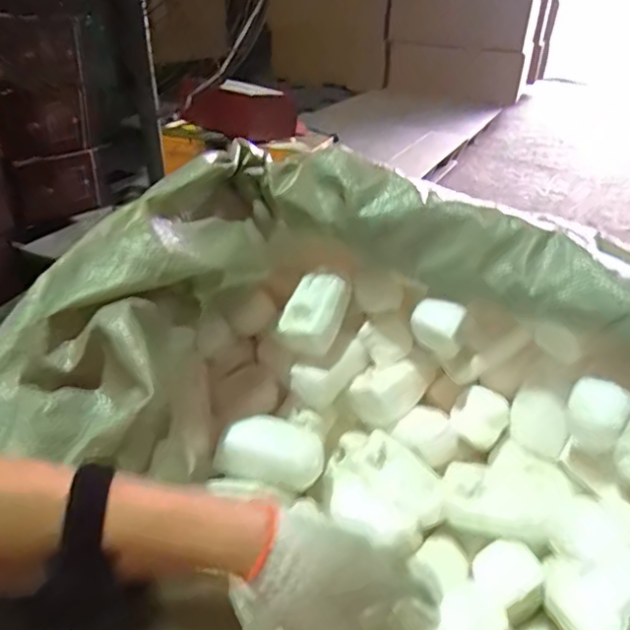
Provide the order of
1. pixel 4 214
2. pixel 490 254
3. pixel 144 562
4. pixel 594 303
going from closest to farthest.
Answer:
pixel 144 562 < pixel 594 303 < pixel 490 254 < pixel 4 214

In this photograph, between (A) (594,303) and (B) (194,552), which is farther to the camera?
(A) (594,303)

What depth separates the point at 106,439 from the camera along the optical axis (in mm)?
422

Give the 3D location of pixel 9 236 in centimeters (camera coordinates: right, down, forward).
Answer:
(-86.3, -22.1, 162.0)

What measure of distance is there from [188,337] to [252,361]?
17.4cm

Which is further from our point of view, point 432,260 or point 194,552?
point 432,260

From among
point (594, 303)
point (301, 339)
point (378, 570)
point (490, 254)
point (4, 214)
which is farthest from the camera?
point (4, 214)

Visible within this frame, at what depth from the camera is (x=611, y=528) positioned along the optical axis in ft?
1.827

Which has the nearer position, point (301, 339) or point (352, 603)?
point (352, 603)

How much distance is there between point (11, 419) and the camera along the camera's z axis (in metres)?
0.463

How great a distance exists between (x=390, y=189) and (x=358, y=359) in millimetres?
206

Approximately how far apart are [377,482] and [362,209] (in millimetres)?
302

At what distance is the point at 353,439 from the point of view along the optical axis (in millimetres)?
685

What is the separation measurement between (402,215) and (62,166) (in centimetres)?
159.8

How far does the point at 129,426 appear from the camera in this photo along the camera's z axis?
43.1 cm

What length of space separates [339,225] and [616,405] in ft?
1.048

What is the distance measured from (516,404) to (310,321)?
0.803 feet

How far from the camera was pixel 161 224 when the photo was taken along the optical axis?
1.695 feet

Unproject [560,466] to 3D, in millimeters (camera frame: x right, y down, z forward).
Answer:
(259, 160, 606)

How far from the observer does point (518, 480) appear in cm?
62.2

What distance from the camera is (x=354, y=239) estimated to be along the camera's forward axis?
616mm

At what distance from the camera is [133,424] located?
17.04 inches

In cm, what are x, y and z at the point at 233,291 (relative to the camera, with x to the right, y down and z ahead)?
(-10.0, -2.8, 70.6)
